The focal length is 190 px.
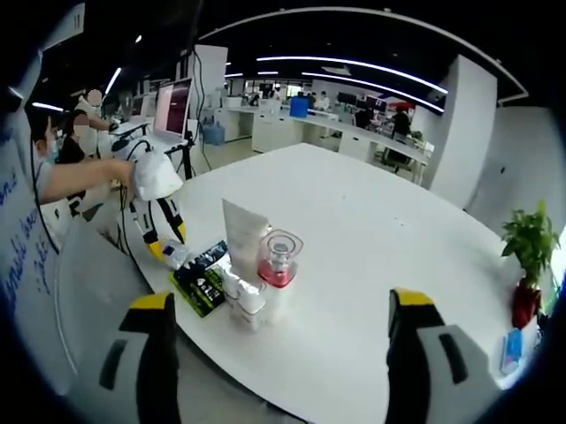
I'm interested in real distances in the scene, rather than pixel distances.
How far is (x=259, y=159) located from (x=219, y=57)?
168.95 inches

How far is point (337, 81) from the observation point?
447.3 cm

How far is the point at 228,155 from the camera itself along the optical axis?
9.274 feet

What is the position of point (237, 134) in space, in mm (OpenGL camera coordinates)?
(-915, 1569, -3527)

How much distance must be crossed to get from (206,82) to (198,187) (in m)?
4.125

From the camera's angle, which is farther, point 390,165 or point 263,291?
point 390,165

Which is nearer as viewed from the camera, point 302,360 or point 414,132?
point 302,360

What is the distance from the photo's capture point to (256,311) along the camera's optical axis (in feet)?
0.639

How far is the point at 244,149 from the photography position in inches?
125.00

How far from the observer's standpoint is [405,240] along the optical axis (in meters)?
0.452

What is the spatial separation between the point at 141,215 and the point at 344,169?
849 millimetres

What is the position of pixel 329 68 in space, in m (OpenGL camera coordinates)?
(1.408, 4.220, -4.172)

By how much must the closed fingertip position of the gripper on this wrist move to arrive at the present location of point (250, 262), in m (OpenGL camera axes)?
(-0.047, -0.004, -0.077)

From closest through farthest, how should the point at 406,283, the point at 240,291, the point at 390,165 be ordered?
1. the point at 240,291
2. the point at 406,283
3. the point at 390,165

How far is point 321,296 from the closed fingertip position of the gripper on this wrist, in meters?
0.209

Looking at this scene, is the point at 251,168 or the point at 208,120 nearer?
the point at 251,168

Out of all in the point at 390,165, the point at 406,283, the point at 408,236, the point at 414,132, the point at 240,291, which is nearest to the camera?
the point at 240,291

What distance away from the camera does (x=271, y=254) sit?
0.180 meters

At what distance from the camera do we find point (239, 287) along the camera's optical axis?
190 mm

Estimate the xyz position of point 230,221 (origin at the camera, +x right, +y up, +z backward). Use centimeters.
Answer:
(-5.6, -1.2, -19.7)

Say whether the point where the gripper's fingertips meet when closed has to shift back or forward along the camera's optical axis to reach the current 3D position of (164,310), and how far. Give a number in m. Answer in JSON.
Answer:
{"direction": "back", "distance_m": 0.058}

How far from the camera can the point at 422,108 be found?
3522mm

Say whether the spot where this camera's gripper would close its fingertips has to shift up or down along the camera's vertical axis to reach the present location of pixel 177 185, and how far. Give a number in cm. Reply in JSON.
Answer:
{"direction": "up", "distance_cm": 9.4}

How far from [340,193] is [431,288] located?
439mm

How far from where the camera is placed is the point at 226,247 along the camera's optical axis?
1.223ft

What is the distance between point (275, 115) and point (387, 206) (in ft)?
8.362

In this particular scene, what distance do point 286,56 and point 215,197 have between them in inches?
214.18
